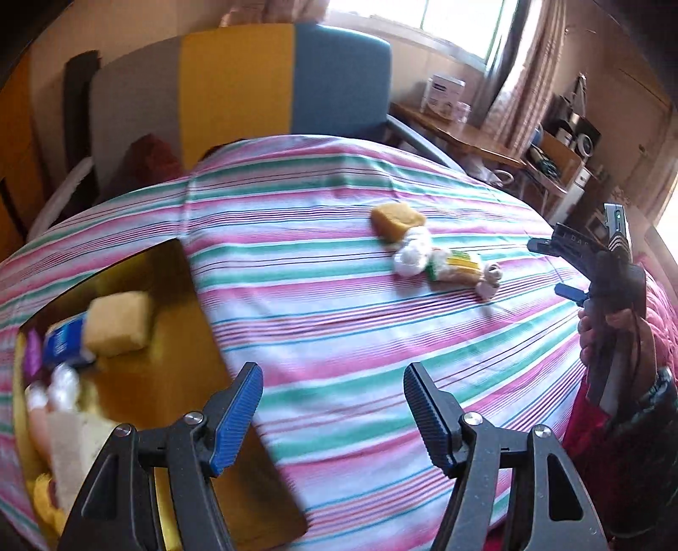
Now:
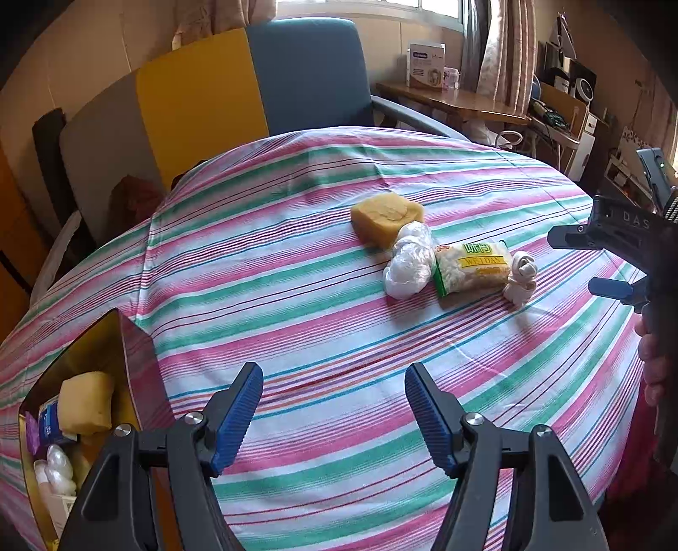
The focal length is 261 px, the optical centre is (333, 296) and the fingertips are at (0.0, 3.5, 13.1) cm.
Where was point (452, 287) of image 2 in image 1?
[440, 276]
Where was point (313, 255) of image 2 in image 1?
[340, 235]
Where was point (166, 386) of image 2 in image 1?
[211, 313]
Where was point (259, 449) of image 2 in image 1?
[297, 365]
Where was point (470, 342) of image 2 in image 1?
[449, 316]
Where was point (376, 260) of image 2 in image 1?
[386, 249]
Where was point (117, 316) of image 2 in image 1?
[172, 246]
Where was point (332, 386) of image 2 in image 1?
[353, 326]
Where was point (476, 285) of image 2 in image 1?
[457, 279]
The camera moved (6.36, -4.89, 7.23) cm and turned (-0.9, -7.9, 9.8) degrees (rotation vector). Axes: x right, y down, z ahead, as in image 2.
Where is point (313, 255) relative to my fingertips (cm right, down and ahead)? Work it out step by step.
In image 1: (340, 235)
Lens distortion: small
Corrected for the turn = (340, 235) rotated by (0.9, 7.9, -9.8) degrees = (365, 227)
Parallax in x = 365 - 313 = 52 px
Pixels from centre = 365 - 333 = 32 px
Depth = (focal length · move right - pixels from centre · move ahead) / parallax = (261 · 6.36 - 32 · 7.23) / 52 = (1659.96 - 231.36) / 52 = 1428.6 / 52 = 27.5 cm
Right of the camera = (x - centre x) · depth / focal length = (313 - 333) · 27.5 / 261 = -2.1 cm
Down from the camera = (y - centre y) · depth / focal length = (255 - 296) · 27.5 / 261 = -4.3 cm
From the fingertips = (right, down, depth) - fingertips = (-2.1, -4.3, 27.5) - (0.0, 3.5, 13.1) = (-2.1, -7.8, 14.4) cm
Between the fingers? no
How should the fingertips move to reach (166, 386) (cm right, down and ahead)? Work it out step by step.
In image 1: (211, 313)
Lens distortion: too large to triangulate
Depth by eye ≈ 18.9 cm
Right of the camera ≈ -14.9 cm
Down from the camera ≈ 8.1 cm
From the fingertips = (right, down, depth) - fingertips = (-14.9, 8.1, 18.9) - (0.0, 3.5, 13.1) = (-14.9, 4.6, 5.8) cm
Between the fingers? no
